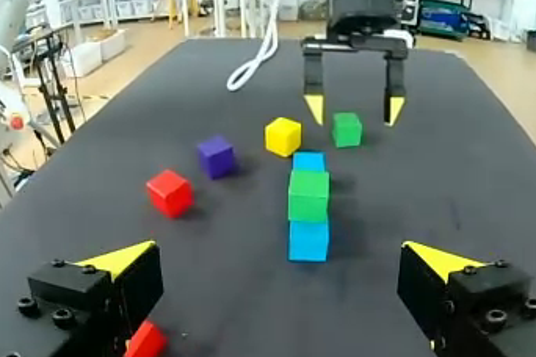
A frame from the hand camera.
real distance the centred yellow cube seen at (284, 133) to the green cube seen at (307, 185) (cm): 12.6
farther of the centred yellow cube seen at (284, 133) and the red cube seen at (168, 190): centred yellow cube
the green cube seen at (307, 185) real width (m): 0.029
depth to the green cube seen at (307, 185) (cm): 25.0
